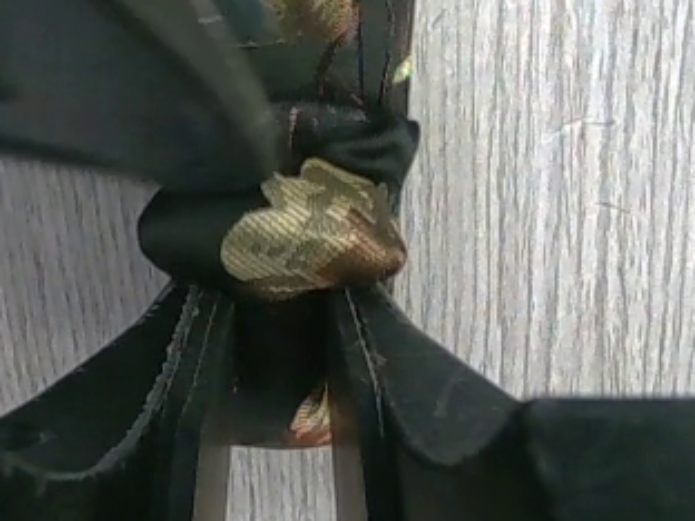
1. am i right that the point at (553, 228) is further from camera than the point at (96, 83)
Yes
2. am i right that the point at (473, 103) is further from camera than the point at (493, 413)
Yes
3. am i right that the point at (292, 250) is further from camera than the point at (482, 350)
No
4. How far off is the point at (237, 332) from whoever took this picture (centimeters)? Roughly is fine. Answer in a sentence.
The point at (237, 332) is at a depth of 14 cm.
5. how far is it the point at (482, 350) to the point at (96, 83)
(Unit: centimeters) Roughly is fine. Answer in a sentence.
The point at (482, 350) and the point at (96, 83) sit about 10 cm from each other.
